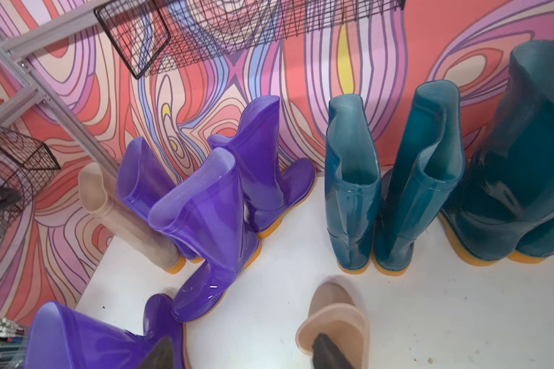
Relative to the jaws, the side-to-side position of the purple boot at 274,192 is 57 mm right.
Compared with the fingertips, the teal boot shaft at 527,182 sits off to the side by 330 mm right.
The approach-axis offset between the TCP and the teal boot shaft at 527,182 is 206 mm.
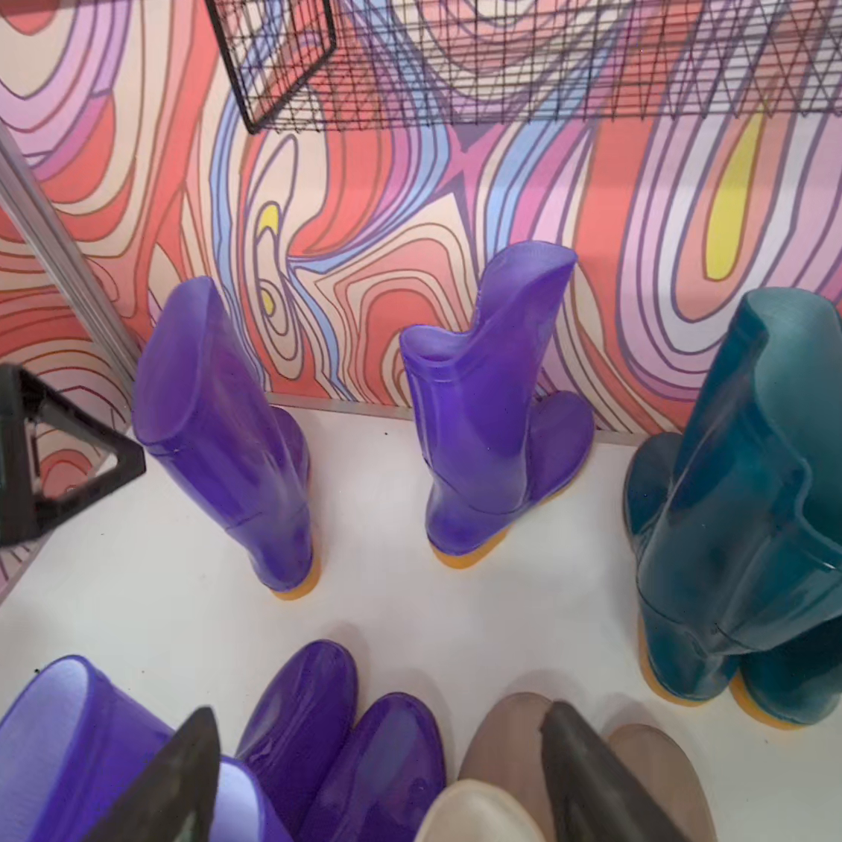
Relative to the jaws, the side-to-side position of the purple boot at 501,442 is 85 mm right.
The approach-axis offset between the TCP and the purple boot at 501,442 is 277 mm.
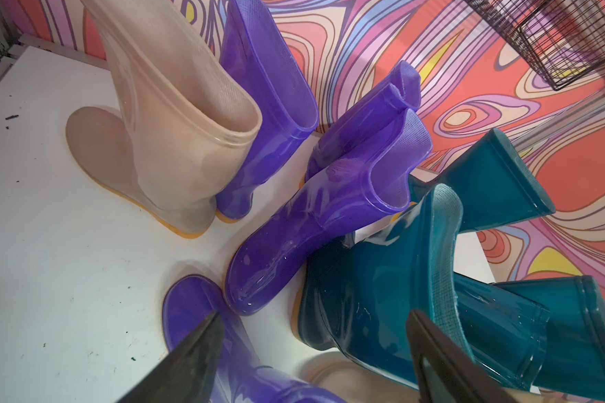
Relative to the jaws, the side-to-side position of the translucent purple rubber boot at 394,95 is 101 mm right.
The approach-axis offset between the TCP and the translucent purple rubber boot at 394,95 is 249 mm.
